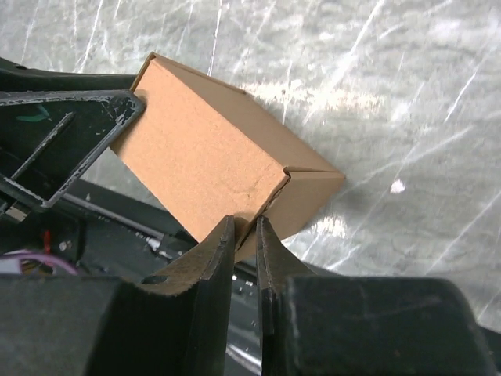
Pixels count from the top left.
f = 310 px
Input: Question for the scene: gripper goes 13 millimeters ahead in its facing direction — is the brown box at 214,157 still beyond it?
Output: Yes
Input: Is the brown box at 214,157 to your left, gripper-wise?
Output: Yes
